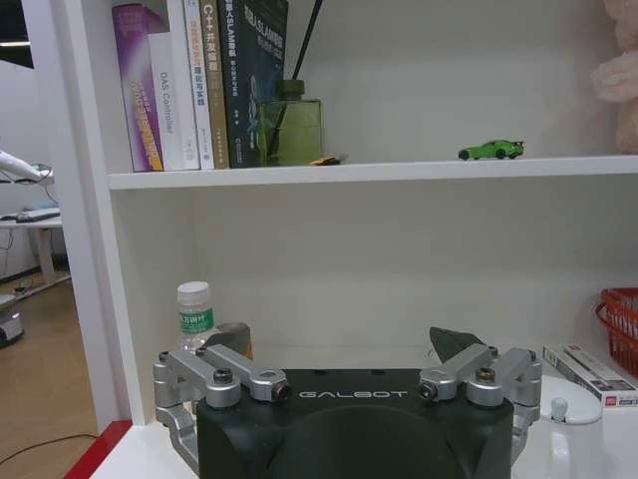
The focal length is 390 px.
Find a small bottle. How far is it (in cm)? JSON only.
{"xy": [291, 120], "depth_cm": 55.0}
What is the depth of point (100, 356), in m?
0.803
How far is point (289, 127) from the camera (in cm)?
55.2
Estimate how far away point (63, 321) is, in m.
2.863
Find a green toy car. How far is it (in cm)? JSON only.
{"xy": [499, 149], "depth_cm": 49.8}
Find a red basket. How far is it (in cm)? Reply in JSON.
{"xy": [616, 311], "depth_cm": 61.8}
